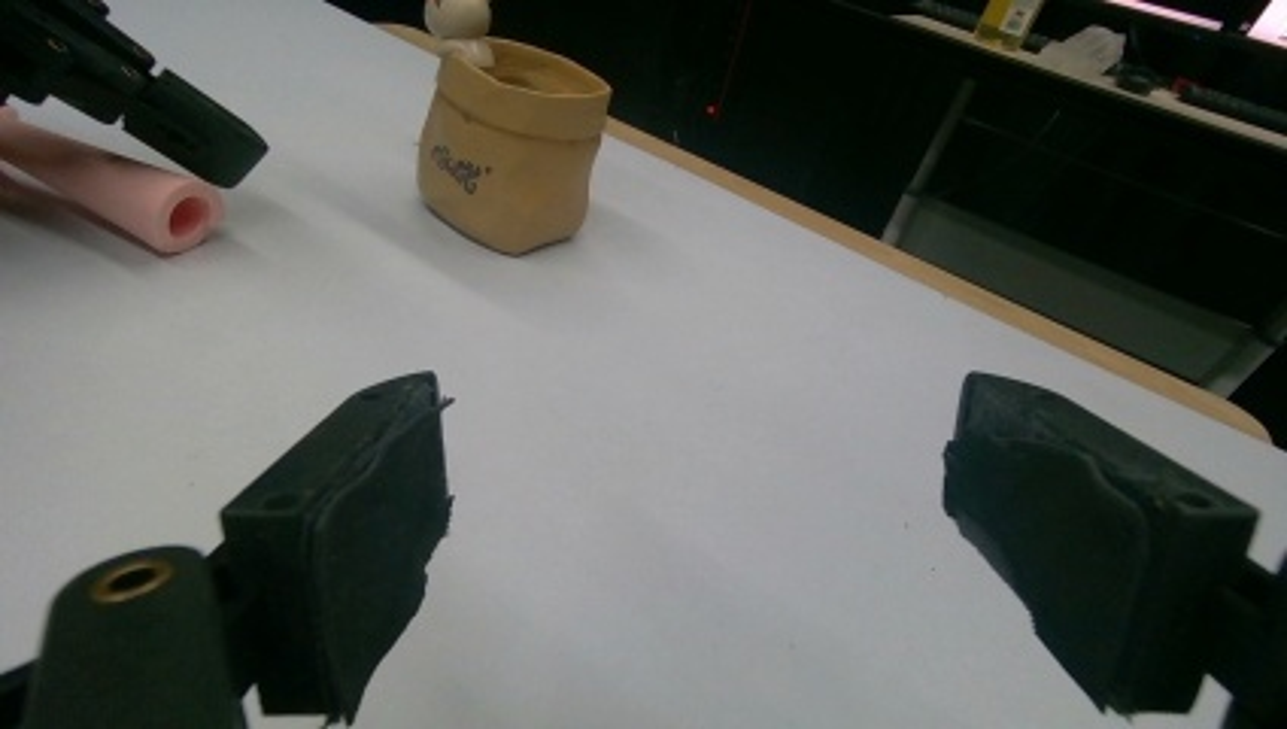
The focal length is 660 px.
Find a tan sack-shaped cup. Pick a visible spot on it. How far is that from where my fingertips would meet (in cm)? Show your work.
Where the fingertips would meet: pixel (694, 403), depth: about 11.2 cm
Tan sack-shaped cup: pixel (511, 135), depth: about 27.7 cm
Forward = object depth - fingertip depth = 27.7 - 11.2 = 16.5 cm
Right of the fingertips: about -6.4 cm
Down from the fingertips: about -10.3 cm
Straight-line distance = sqrt(forward^2 + right^2 + down^2) = sqrt(16.5^2 + (-6.4)^2 + (-10.3)^2) = 20.5 cm
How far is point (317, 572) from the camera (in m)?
0.062
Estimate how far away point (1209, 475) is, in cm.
30.2
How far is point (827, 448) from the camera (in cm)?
25.1
